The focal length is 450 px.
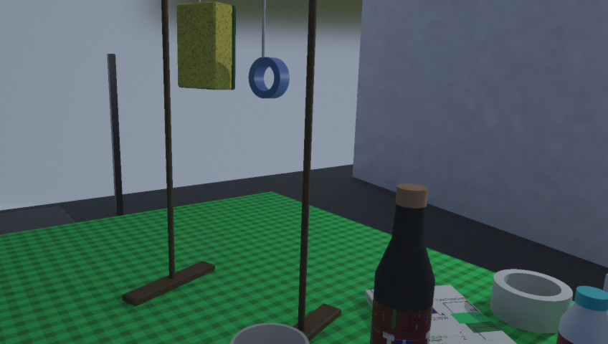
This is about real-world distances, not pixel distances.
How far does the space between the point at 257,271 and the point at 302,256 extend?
247mm

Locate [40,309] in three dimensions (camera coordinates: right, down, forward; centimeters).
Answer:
(-37.1, 19.4, 63.4)

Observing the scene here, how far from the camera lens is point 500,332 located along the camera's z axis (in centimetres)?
59.1

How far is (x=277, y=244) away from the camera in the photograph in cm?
91.4

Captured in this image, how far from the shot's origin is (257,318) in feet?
2.06

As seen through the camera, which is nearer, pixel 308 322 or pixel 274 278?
pixel 308 322

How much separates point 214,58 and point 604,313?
1.668 ft

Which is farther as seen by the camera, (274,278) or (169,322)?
(274,278)

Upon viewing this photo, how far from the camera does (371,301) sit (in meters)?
0.67

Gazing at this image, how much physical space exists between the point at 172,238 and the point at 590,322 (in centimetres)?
55.5

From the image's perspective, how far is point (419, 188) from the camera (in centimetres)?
43.5

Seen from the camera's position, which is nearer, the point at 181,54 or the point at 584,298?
the point at 584,298

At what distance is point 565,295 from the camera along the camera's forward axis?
0.62 m

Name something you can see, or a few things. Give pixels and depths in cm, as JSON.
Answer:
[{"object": "sponge", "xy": [206, 45], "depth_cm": 55.1}, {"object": "bottle", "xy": [404, 275], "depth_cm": 43.0}]

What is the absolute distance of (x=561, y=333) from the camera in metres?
0.47

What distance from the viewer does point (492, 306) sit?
0.67 meters

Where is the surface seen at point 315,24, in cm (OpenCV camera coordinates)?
(1.2, -16.5, 50.4)

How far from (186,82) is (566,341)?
0.53 meters
